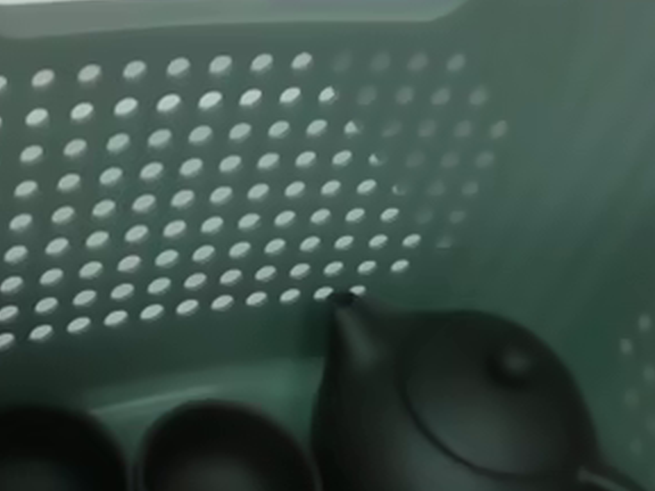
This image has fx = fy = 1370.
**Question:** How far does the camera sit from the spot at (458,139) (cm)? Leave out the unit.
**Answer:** 35.2

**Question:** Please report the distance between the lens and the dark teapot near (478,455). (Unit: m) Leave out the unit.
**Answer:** 0.349

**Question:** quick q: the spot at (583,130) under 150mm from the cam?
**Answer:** No.

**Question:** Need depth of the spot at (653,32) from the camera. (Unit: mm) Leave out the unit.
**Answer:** 331

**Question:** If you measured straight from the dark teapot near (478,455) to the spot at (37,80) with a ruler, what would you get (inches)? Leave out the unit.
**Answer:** 5.7

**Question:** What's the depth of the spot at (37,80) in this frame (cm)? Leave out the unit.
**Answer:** 29.1

